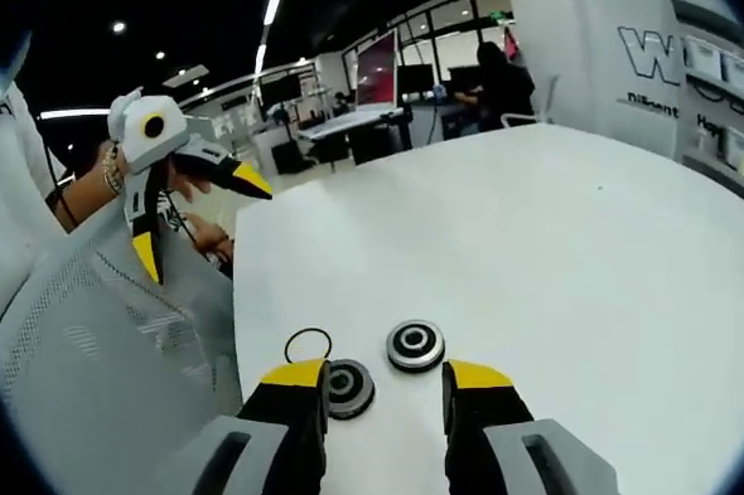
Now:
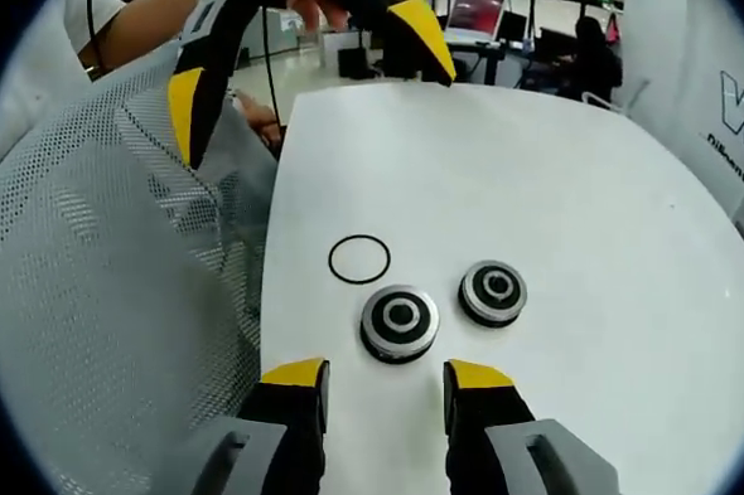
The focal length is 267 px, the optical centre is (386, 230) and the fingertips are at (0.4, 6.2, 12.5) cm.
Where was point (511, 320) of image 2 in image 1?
[437, 360]
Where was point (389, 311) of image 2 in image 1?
[330, 381]
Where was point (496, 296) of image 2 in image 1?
[413, 347]
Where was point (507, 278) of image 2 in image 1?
[423, 331]
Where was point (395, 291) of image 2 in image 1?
[335, 365]
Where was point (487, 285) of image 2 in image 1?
[405, 341]
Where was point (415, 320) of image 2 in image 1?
[350, 384]
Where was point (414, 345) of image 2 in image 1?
[354, 401]
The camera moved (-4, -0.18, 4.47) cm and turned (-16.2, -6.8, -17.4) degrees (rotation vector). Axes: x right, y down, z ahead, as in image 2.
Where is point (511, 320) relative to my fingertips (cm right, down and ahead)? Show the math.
Match in image 1: (437, 360)
Lens distortion: too large to triangulate
Depth ≈ 13.8 cm
Right of the camera ≈ 7.3 cm
Down from the camera ≈ 5.3 cm
Offset = (right, down, depth) − fingertips = (7.3, 5.3, 13.8) − (0.4, 6.2, 12.5) = (6.9, -0.9, 1.3) cm
Between the fingers? no
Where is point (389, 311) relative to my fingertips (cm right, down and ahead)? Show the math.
Match in image 1: (330, 381)
Lens distortion: too large to triangulate
Depth ≈ 13.5 cm
Right of the camera = (x − centre x) × depth / focal length = (389 − 386) × 13.5 / 267 = 0.2 cm
Down from the camera = (y − centre y) × depth / focal length = (311 − 230) × 13.5 / 267 = 4.1 cm
Offset = (right, down, depth) − fingertips = (0.2, 4.1, 13.5) − (0.4, 6.2, 12.5) = (-0.2, -2.1, 1.0) cm
Between the fingers? no
